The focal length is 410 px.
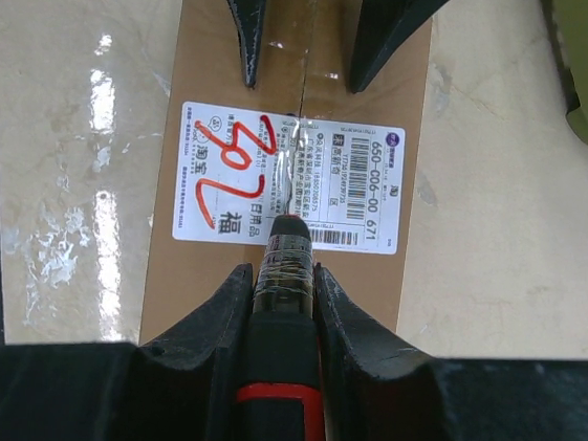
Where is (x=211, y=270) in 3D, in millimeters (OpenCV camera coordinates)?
(-45, 28, 225)

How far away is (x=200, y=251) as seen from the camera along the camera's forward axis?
0.223 metres

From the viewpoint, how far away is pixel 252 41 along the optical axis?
188mm

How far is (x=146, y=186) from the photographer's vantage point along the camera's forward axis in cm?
30.6

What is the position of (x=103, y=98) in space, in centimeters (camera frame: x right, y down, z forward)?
(-14.1, -9.0, 30.0)

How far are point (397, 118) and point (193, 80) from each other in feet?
0.390

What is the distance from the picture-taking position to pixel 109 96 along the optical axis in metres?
0.301

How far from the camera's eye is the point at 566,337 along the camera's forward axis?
37.7 centimetres

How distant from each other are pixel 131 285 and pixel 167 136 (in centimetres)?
13.7

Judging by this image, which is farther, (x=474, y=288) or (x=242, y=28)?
(x=474, y=288)

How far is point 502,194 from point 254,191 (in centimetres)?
24.6

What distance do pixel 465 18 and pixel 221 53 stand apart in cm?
24.4

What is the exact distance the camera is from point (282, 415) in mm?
82

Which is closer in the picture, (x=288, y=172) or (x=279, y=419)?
(x=279, y=419)

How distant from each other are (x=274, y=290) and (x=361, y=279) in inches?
5.12

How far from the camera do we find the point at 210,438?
0.211ft

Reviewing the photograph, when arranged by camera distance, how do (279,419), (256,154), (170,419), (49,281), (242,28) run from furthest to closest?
(49,281) > (256,154) > (242,28) > (279,419) > (170,419)

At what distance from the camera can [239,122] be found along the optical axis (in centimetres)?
22.7

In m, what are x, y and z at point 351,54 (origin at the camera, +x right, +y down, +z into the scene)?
(0.033, -0.095, 0.238)

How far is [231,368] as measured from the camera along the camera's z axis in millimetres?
82

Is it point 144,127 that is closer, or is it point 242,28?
point 242,28

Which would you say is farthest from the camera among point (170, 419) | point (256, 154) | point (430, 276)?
point (430, 276)

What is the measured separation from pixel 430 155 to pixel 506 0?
0.157 metres
